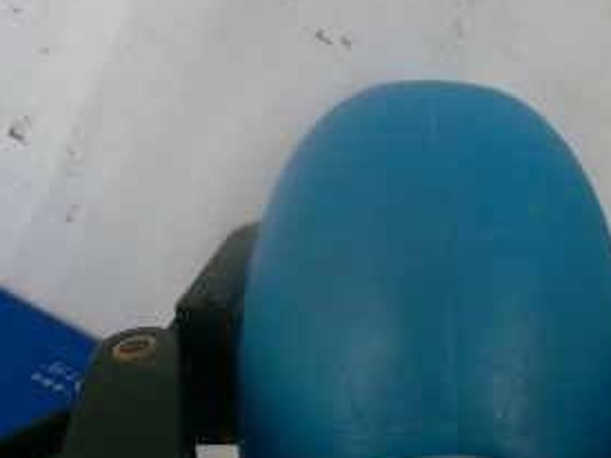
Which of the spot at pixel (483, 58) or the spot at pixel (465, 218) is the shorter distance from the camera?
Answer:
spot at pixel (465, 218)
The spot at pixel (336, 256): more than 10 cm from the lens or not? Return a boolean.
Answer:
false
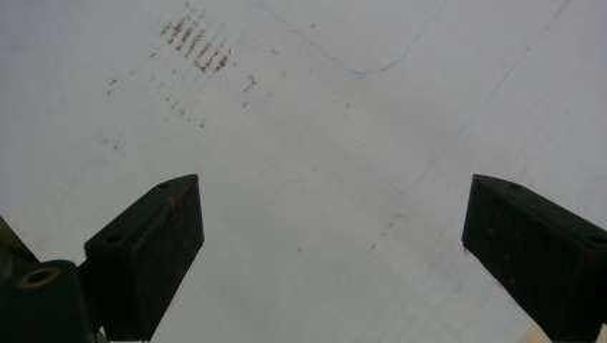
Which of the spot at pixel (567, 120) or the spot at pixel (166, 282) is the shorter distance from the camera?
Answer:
spot at pixel (166, 282)
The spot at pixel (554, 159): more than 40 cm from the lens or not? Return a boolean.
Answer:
false
